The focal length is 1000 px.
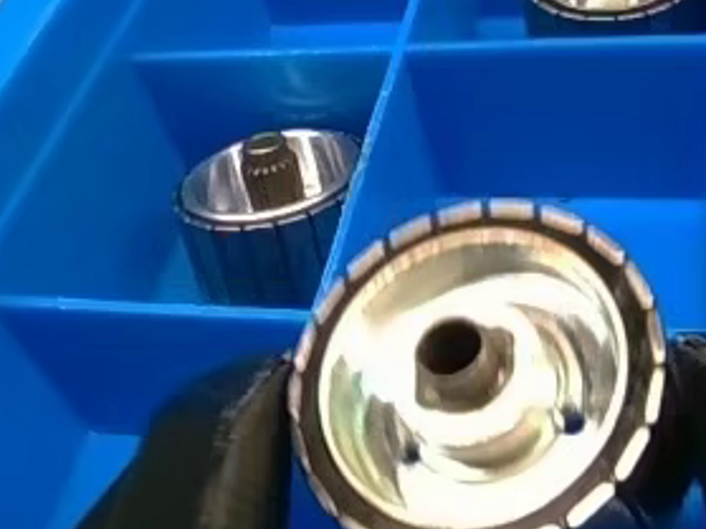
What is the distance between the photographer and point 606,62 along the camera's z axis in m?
0.154

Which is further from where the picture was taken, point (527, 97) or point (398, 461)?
point (527, 97)

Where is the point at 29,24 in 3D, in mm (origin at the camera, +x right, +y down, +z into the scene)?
(-52, -38, 158)

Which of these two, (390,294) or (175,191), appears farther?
(175,191)

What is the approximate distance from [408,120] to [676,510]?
3.21 inches

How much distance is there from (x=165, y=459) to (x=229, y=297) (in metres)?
0.085

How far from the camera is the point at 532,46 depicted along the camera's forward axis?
157 mm

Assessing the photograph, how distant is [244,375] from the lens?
101 mm

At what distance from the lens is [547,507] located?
0.092 m

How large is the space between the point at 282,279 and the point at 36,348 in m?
0.039

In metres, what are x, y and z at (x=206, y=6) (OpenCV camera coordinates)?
(-0.029, -0.052, 0.198)

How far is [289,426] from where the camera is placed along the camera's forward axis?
10.4 cm

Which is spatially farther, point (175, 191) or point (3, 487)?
point (175, 191)

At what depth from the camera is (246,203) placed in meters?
0.164

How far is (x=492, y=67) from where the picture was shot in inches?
6.31

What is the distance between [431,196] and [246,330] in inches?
2.07

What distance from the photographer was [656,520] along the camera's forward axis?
0.326 ft

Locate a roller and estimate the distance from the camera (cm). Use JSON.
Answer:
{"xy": [479, 416], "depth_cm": 9.8}
